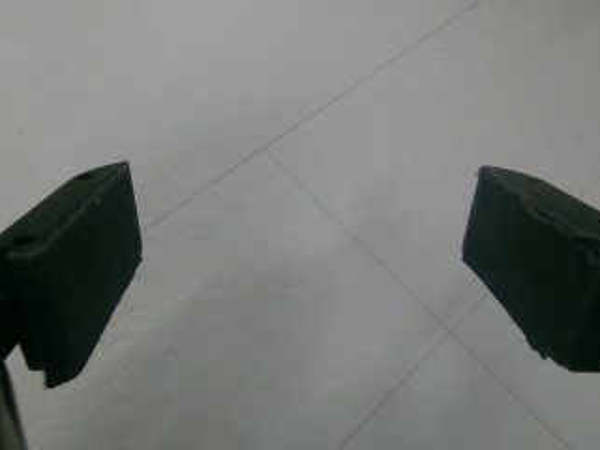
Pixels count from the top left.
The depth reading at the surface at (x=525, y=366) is 0.124 m.
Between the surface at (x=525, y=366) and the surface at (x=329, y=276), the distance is 0.064 m.
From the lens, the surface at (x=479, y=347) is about 0.126 m away.
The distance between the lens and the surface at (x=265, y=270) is 0.133 m.
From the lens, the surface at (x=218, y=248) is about 0.136 m away.
